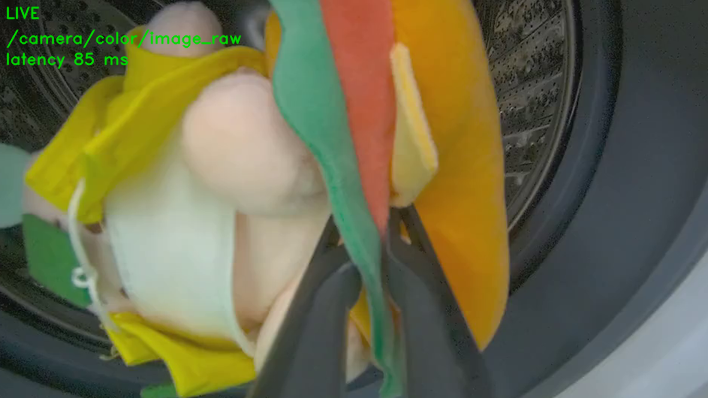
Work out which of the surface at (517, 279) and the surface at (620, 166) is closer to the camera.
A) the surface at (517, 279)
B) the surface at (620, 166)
B) the surface at (620, 166)
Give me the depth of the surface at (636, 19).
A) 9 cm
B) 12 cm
B) 12 cm
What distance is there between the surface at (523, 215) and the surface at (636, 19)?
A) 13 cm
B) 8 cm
A) 13 cm
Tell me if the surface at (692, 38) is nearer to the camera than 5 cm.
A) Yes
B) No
B) No
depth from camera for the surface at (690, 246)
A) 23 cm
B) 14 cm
B) 14 cm
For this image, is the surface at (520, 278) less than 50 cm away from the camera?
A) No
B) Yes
B) Yes
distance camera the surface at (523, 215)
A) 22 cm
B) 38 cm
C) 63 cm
A) 22 cm
